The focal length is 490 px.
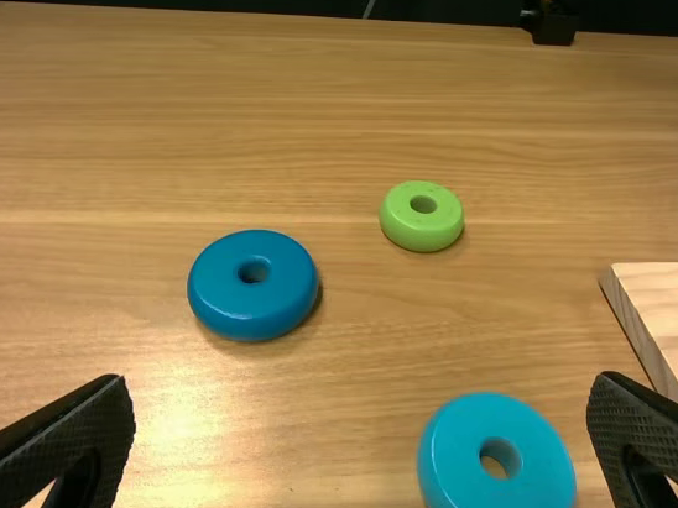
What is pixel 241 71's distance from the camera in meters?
0.448

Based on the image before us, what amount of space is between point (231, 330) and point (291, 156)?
16.5cm

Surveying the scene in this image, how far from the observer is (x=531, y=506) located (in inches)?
6.98

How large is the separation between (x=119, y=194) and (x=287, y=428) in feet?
0.644

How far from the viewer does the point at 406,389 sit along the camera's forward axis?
0.756 ft

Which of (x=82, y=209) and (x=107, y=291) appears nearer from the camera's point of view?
(x=107, y=291)

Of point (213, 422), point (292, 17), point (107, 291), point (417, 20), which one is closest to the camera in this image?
point (213, 422)

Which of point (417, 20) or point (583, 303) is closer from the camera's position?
point (583, 303)

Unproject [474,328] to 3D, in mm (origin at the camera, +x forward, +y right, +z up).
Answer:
(257, 72, -40)

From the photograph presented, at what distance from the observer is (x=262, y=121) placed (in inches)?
15.29

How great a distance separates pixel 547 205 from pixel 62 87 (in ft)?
1.322

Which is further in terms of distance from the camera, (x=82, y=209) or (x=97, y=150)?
(x=97, y=150)

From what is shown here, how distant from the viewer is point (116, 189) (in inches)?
12.64

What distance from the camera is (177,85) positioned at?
1.381 ft

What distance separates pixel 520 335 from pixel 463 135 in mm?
196

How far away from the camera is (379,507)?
0.194m

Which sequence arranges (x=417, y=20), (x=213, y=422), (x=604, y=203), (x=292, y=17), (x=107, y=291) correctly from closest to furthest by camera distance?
1. (x=213, y=422)
2. (x=107, y=291)
3. (x=604, y=203)
4. (x=292, y=17)
5. (x=417, y=20)

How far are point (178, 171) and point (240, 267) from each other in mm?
122

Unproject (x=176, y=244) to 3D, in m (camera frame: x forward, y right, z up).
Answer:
(0.289, -0.096, 0.006)

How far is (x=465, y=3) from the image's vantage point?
0.577 m

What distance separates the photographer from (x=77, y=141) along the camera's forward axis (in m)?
0.357

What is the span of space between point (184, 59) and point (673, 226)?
1.427ft

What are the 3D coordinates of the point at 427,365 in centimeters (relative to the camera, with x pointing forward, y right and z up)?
(24.0, 4.4, -5.5)
